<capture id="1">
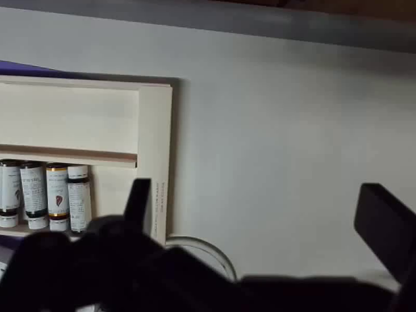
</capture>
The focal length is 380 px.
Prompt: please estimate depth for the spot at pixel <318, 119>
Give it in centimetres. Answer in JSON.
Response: {"result_cm": 43.6}

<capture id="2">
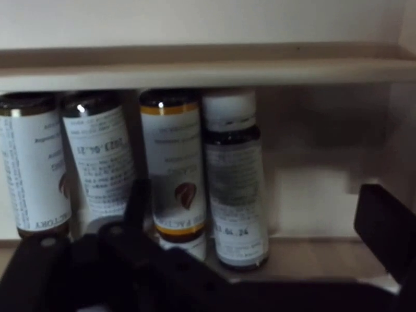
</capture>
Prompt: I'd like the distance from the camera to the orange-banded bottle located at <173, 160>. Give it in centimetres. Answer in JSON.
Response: {"result_cm": 15.0}

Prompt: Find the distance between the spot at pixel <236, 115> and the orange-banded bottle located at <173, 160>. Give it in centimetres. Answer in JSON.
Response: {"result_cm": 3.0}

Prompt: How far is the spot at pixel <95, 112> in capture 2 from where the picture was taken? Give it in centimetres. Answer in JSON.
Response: {"result_cm": 14.3}

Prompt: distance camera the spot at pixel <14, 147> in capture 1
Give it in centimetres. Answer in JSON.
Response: {"result_cm": 44.1}

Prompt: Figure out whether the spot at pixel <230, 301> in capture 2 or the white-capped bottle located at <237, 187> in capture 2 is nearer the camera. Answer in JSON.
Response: {"result": "spot at pixel <230, 301> in capture 2"}

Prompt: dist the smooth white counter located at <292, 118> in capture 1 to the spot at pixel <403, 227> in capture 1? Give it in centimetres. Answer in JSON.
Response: {"result_cm": 31.2}

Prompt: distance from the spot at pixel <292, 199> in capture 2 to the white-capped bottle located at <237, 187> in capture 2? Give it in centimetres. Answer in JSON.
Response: {"result_cm": 4.1}

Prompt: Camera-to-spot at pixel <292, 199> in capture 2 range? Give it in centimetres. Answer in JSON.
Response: {"result_cm": 18.4}

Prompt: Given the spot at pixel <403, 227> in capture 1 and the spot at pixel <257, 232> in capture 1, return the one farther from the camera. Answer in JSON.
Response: {"result": "spot at pixel <257, 232> in capture 1"}

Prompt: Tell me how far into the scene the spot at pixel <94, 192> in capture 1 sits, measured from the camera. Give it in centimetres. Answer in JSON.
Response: {"result_cm": 44.7}

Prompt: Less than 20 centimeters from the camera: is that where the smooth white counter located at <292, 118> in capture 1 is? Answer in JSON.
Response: {"result": false}

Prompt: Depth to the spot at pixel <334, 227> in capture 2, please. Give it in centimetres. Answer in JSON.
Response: {"result_cm": 19.2}

